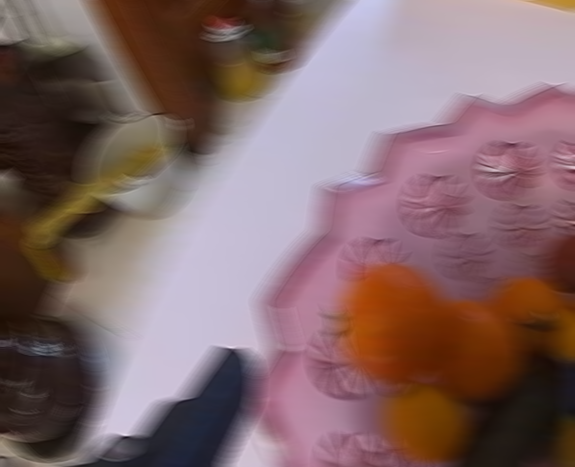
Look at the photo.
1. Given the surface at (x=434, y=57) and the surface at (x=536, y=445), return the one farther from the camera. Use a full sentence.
As for the surface at (x=434, y=57) and the surface at (x=536, y=445), the farther away is the surface at (x=434, y=57).
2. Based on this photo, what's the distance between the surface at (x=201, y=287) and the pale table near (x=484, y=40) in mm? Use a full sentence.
Measured in 3D, the distance from the surface at (x=201, y=287) to the pale table near (x=484, y=40) is 273 mm.
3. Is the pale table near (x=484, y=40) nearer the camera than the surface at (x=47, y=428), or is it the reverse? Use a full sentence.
In this photo, of the pale table near (x=484, y=40) and the surface at (x=47, y=428), the one closer to the camera is the pale table near (x=484, y=40).
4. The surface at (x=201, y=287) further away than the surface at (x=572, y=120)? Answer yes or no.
yes
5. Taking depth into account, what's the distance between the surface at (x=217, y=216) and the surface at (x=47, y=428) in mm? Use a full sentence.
In the real scene, the surface at (x=217, y=216) and the surface at (x=47, y=428) are separated by 881 mm, point to point.
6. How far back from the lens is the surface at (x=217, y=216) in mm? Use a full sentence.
Judging by eye, the surface at (x=217, y=216) is 287 mm from the camera.
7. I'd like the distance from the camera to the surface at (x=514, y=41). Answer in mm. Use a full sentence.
The camera sees the surface at (x=514, y=41) at a depth of 307 mm.
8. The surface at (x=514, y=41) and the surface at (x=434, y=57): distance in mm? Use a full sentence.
The real-world distance between the surface at (x=514, y=41) and the surface at (x=434, y=57) is approximately 69 mm.
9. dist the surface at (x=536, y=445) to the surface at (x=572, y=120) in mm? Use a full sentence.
The straight-line distance between the surface at (x=536, y=445) and the surface at (x=572, y=120) is 157 mm.
